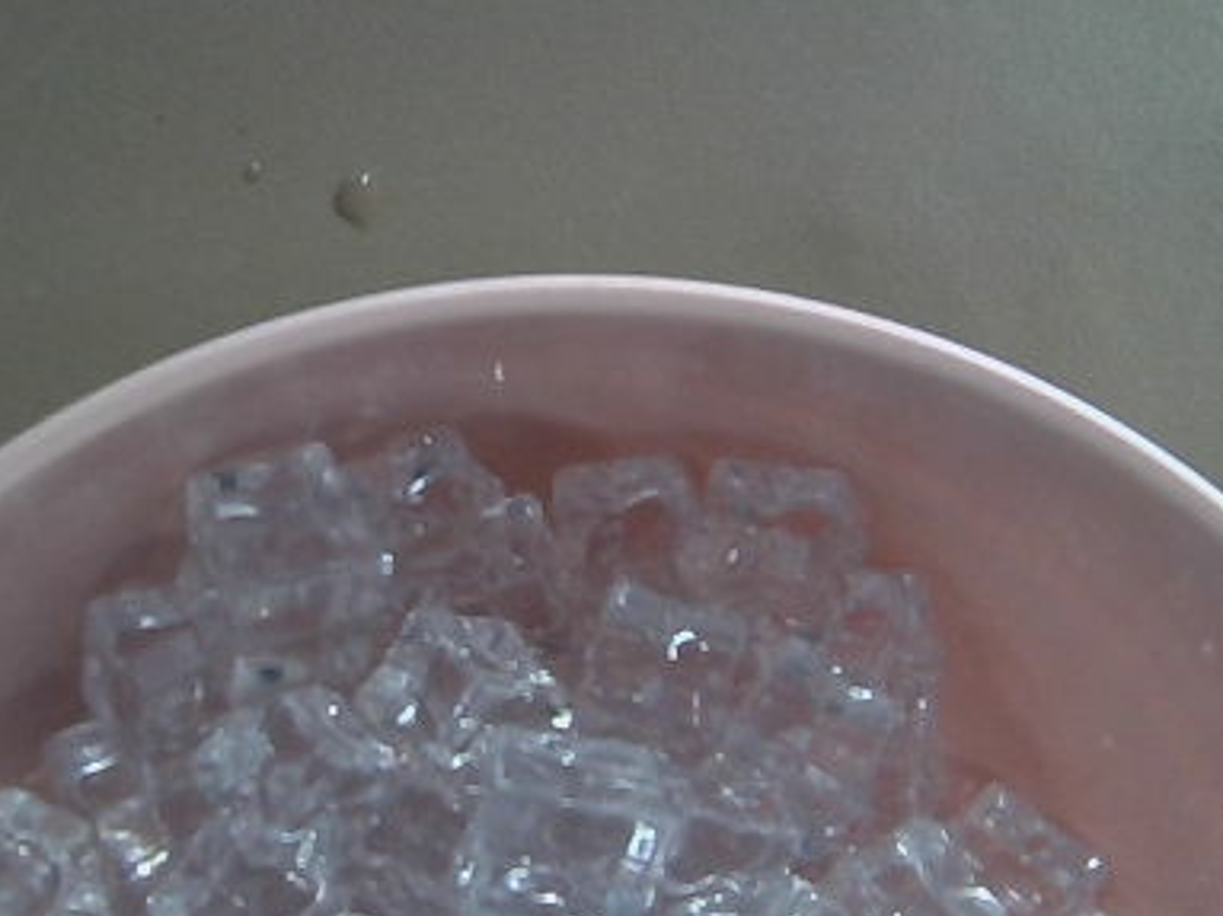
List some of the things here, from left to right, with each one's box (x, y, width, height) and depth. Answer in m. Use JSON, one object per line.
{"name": "clear ice cube", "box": [45, 721, 124, 163], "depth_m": 0.203}
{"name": "clear ice cube", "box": [83, 587, 141, 173], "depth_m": 0.199}
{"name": "clear ice cube", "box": [354, 606, 214, 166], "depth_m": 0.199}
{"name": "clear ice cube", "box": [549, 456, 150, 144], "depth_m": 0.202}
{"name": "clear ice cube", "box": [578, 581, 176, 179], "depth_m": 0.199}
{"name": "clear ice cube", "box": [677, 460, 188, 166], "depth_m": 0.200}

